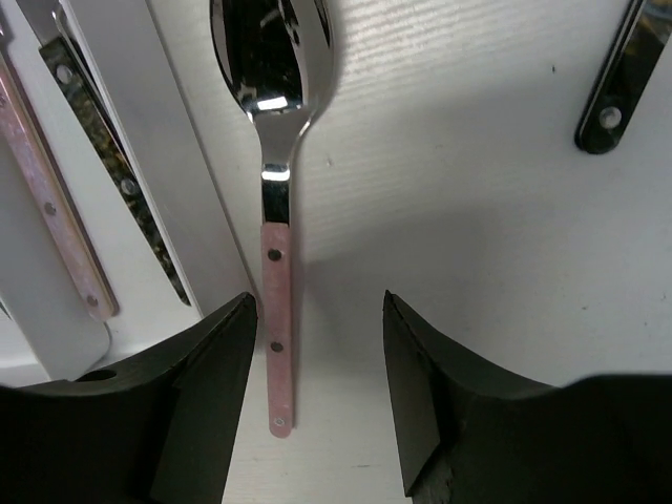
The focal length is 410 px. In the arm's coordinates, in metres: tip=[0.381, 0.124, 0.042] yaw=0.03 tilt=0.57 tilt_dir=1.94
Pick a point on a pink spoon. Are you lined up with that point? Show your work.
Pink spoon: at (275, 284)
Going straight down, the gripper lands at: (335, 274)
Error right in the picture: about -0.025 m
Error up in the picture: about -0.004 m
Picture right, in the arm's axes = (cos(yaw), sin(yaw)) = (cos(0.03), sin(0.03)) = (1.000, 0.030)
Picture up, in the arm's axes = (-sin(yaw), cos(yaw)) = (-0.030, 1.000)
Move = error right * picture right + error up * picture up = -0.025 * (1.000, 0.030) + (-0.004) * (-0.030, 1.000) = (-0.025, -0.005) m
Goal = tip + move = (0.381, 0.124) + (-0.025, -0.005) = (0.356, 0.119) m
Distance to move = sqrt((-0.025)^2 + (-0.005)^2) = 0.025 m
Lined up (within 0.02 m)? 0.025 >= 0.02, so no
